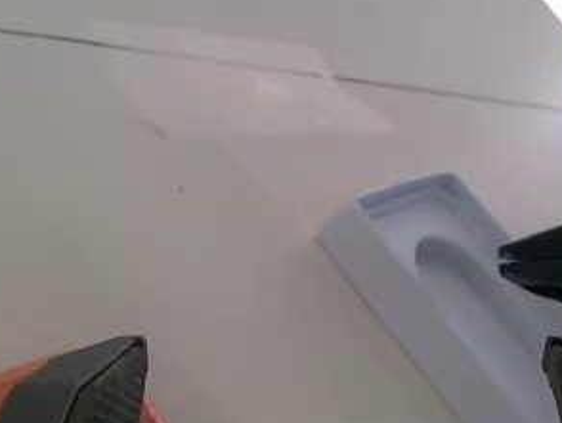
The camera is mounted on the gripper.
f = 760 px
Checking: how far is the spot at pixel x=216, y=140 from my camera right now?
11.4 inches
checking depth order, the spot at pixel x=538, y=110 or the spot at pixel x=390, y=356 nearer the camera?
The spot at pixel x=390, y=356
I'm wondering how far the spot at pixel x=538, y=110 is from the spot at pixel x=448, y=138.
7.1 inches
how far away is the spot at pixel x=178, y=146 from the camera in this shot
10.7 inches
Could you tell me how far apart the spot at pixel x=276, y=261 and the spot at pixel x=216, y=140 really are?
2.3 inches
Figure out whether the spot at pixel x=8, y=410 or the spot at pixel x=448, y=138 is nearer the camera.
The spot at pixel x=8, y=410
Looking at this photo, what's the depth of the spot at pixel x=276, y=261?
10.2 inches
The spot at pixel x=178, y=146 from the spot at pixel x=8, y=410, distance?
8.0 inches
